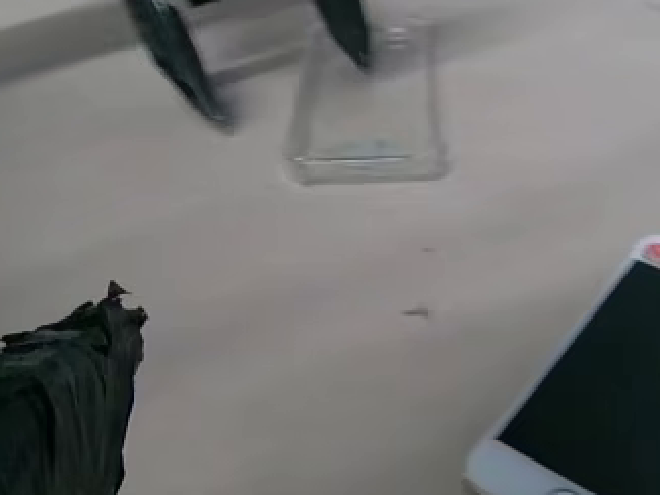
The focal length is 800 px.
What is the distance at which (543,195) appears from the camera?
287mm

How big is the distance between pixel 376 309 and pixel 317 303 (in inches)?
0.77

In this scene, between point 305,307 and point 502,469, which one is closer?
point 502,469

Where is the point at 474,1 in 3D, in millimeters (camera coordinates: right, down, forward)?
(72, -124, 406)

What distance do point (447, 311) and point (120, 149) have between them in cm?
16.5

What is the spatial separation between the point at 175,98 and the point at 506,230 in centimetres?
17.0

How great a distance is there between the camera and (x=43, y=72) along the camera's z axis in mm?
398

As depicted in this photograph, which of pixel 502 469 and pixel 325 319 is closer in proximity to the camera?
pixel 502 469

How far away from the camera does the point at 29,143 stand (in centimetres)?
35.0

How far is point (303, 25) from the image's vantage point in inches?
15.94

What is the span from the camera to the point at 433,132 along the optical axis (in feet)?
1.065

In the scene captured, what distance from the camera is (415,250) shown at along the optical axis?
274 mm

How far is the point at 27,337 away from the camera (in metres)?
0.088

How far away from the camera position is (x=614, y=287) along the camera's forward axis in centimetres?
24.5

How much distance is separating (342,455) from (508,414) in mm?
46

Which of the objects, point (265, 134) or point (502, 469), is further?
point (265, 134)

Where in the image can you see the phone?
(634, 410)

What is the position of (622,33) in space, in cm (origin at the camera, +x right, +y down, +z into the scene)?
(13.2, -9.7, 36.7)
